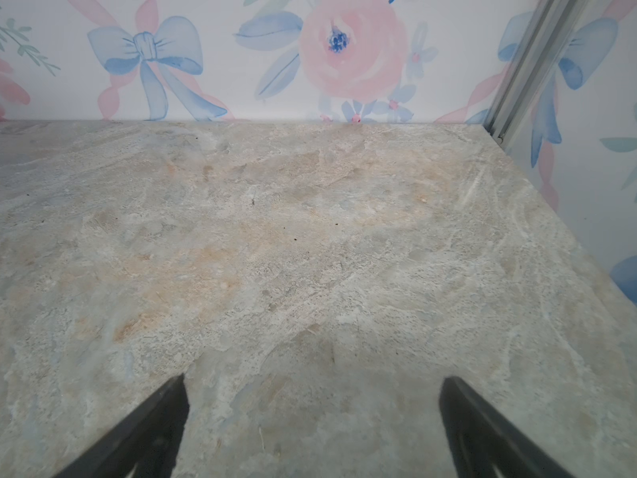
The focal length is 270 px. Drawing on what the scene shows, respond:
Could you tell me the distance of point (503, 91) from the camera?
39.4 centimetres

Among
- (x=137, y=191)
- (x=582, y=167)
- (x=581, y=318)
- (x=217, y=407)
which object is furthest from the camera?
(x=582, y=167)

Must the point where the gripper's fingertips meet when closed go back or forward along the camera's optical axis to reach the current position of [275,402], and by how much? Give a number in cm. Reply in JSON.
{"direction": "forward", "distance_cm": 6.3}

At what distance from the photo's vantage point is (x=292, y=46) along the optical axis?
1.171ft

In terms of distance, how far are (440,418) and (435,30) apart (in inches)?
16.14

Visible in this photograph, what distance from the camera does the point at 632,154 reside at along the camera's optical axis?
0.268 m

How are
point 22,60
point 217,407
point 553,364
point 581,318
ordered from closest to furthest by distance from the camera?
1. point 217,407
2. point 553,364
3. point 581,318
4. point 22,60

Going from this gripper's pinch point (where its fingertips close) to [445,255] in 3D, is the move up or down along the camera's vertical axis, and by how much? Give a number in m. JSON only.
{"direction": "up", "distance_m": 0.037}

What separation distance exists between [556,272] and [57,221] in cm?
44.9

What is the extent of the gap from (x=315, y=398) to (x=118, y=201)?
261 millimetres

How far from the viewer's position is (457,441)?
0.087 m

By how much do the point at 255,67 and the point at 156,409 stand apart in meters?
0.403

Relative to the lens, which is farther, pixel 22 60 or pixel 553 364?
pixel 22 60

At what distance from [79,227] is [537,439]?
0.376 m

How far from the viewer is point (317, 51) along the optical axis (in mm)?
362

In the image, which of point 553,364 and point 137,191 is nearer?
point 553,364

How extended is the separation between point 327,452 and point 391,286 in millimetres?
113

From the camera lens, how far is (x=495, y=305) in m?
0.205

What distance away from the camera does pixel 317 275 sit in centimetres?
21.8

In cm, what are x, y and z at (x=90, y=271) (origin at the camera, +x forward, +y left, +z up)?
(21.6, 18.7, -2.5)

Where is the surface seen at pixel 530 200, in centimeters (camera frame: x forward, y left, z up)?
(28.5, -22.3, 3.8)

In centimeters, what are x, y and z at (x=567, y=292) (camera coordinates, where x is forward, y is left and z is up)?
(21.4, -19.7, -4.0)

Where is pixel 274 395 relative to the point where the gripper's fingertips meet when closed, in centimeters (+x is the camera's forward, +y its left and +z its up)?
(6.6, 2.4, -3.7)

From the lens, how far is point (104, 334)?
0.603 feet

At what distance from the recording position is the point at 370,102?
0.409m

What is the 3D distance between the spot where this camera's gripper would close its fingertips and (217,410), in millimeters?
93

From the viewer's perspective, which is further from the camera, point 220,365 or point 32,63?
point 32,63
